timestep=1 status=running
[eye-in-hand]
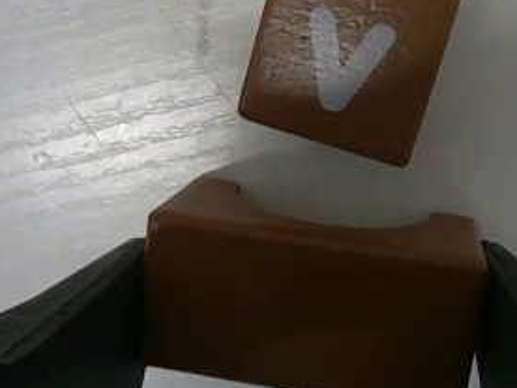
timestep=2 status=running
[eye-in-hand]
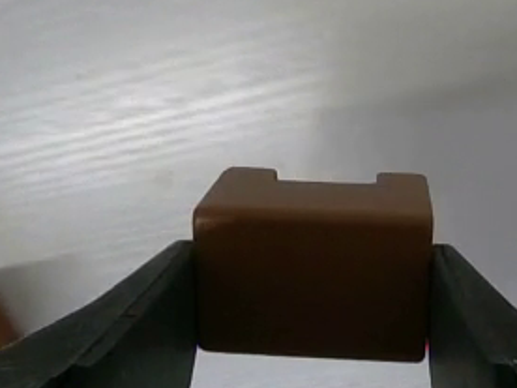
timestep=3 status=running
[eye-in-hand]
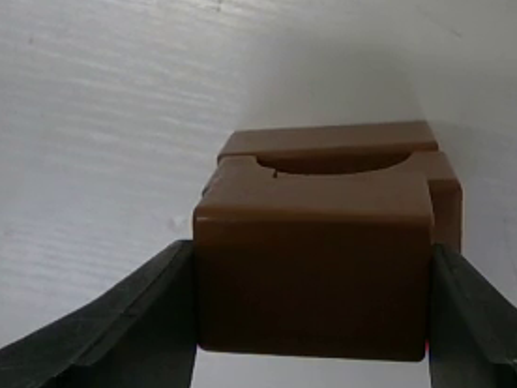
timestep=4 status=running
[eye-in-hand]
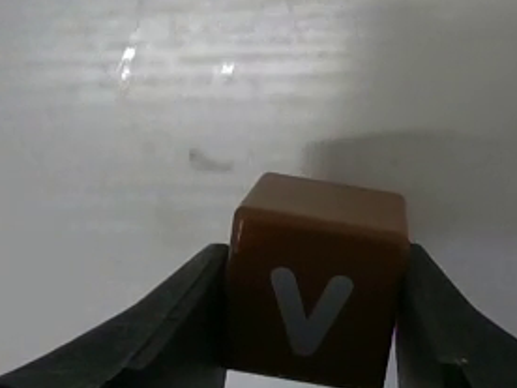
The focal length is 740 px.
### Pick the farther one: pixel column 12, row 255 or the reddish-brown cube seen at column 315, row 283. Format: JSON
{"value": "pixel column 12, row 255"}

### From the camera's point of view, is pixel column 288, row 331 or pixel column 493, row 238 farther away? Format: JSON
{"value": "pixel column 493, row 238"}

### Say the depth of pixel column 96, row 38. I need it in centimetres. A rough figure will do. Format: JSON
{"value_cm": 17}

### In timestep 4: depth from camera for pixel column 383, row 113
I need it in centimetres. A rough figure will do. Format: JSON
{"value_cm": 16}

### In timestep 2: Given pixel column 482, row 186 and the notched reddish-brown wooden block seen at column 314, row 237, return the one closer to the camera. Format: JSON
{"value": "notched reddish-brown wooden block seen at column 314, row 237"}

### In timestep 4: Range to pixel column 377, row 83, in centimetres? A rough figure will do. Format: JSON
{"value_cm": 16}

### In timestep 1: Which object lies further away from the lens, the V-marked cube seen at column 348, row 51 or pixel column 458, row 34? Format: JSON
{"value": "pixel column 458, row 34"}

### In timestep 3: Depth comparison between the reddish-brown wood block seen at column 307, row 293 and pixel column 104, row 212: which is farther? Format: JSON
{"value": "pixel column 104, row 212"}

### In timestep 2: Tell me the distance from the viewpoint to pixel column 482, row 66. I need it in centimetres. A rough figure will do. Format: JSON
{"value_cm": 20}

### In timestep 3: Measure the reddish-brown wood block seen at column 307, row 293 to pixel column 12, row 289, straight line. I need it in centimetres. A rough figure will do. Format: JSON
{"value_cm": 15}

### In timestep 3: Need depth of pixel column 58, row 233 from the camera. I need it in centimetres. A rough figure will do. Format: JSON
{"value_cm": 24}

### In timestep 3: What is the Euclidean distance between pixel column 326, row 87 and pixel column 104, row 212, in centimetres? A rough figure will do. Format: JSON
{"value_cm": 8}

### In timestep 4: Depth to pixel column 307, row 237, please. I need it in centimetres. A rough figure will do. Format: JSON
{"value_cm": 13}

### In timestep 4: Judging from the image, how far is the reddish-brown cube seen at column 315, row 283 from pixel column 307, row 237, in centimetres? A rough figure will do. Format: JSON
{"value_cm": 1}

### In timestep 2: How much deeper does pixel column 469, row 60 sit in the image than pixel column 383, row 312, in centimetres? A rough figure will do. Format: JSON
{"value_cm": 6}

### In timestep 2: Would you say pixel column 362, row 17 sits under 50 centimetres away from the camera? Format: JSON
{"value": true}

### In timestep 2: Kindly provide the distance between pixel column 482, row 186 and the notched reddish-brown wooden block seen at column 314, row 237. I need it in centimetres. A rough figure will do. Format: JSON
{"value_cm": 9}

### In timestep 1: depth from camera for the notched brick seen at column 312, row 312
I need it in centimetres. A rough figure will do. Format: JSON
{"value_cm": 13}

